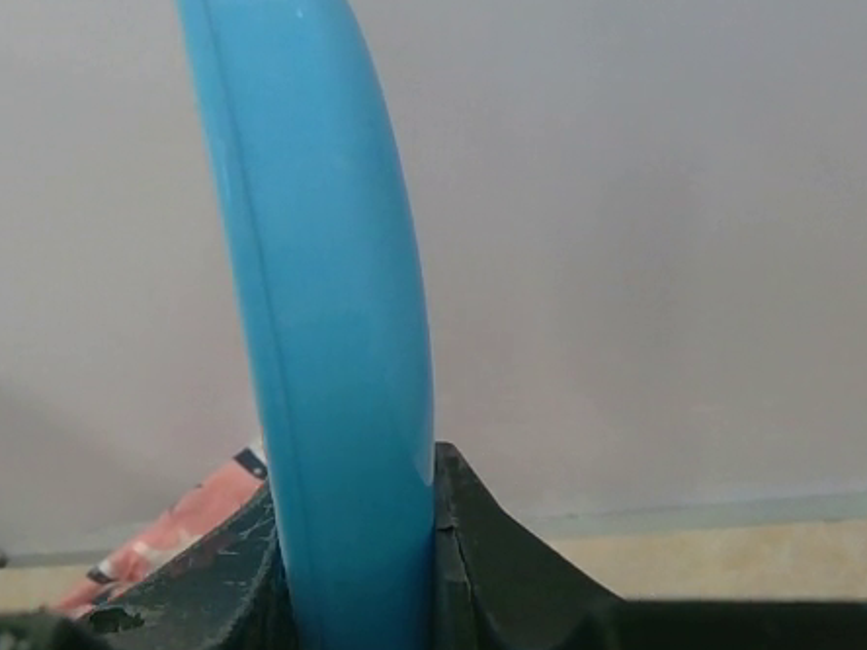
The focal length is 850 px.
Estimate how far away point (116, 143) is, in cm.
55.9
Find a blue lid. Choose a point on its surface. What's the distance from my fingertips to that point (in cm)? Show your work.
Where the fingertips would meet: pixel (382, 454), depth ≈ 14.9 cm
Blue lid: pixel (297, 131), depth ≈ 8.5 cm
Forward = object depth − fingertip depth = 8.5 − 14.9 = -6.4 cm
Right of the fingertips ≈ -0.7 cm
Down from the fingertips ≈ -4.1 cm
Total distance = √(forward² + right² + down²) = √((-6.4)² + (-0.7)² + (-4.1)²) = 7.6 cm
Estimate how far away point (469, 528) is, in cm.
9.9
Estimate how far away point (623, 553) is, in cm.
64.8
